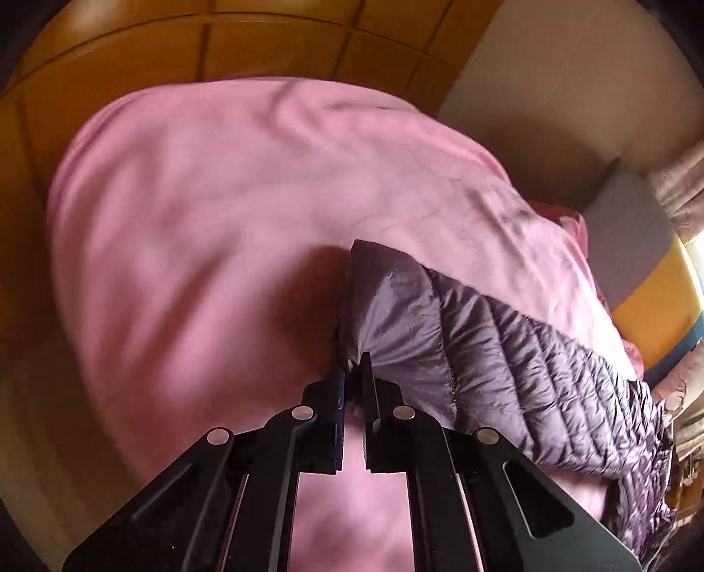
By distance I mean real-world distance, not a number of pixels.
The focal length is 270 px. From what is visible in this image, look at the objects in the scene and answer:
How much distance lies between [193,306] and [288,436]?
10.0cm

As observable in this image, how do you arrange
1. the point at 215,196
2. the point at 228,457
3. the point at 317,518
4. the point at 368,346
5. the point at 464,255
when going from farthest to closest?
the point at 464,255, the point at 215,196, the point at 368,346, the point at 317,518, the point at 228,457

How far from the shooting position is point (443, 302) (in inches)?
7.55

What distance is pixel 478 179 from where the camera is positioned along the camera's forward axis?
0.360m

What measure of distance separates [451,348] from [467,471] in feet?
0.390

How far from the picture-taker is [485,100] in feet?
3.027

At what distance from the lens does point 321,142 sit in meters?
0.256

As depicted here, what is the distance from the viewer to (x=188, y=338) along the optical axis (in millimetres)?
123

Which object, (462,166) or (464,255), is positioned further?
(462,166)

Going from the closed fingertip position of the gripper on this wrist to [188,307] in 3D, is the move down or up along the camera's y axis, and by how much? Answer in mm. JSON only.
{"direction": "up", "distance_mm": 27}

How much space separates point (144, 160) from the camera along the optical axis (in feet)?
0.524

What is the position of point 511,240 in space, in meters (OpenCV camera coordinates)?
(0.206, -0.071, 0.305)

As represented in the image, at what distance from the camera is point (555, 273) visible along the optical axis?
1.021ft

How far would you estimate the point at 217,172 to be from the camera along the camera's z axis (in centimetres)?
18.1

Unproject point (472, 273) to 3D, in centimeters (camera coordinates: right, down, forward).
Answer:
(11.6, -2.0, 24.4)

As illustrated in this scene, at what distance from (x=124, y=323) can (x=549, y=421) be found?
12.58 inches

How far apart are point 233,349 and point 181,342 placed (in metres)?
0.029

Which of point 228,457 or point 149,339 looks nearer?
point 228,457

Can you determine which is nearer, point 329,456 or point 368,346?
point 329,456

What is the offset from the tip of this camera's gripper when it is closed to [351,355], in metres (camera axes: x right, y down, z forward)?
(0.000, -0.004, 0.002)

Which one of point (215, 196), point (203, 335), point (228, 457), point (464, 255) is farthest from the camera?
point (464, 255)

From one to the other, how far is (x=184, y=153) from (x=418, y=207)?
23.3 centimetres

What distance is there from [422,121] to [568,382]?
1.360 feet

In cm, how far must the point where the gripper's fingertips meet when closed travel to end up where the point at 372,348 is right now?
2.5

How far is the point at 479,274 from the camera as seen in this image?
9.75 inches

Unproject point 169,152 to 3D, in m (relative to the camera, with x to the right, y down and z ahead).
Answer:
(-0.159, -0.124, 0.172)

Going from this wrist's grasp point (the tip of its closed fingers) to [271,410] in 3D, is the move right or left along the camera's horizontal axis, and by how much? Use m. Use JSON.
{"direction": "left", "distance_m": 0.040}
